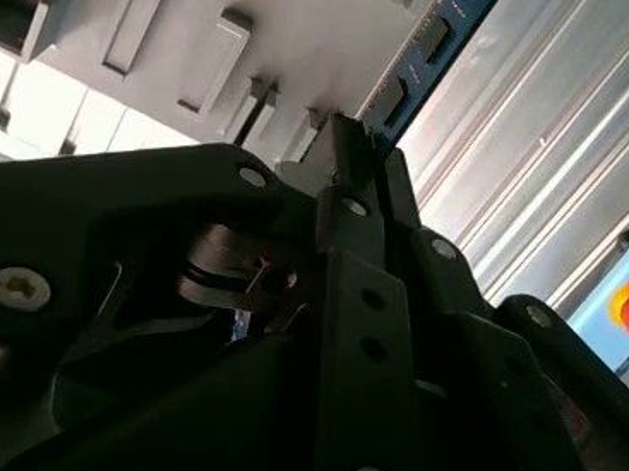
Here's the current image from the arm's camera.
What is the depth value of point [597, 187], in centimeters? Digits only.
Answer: 41
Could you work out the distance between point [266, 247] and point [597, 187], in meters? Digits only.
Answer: 0.35
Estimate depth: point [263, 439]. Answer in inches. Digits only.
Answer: 3
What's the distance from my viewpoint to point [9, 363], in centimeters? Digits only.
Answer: 7
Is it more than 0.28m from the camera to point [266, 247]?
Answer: Nope.
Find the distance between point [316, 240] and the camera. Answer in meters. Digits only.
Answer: 0.12
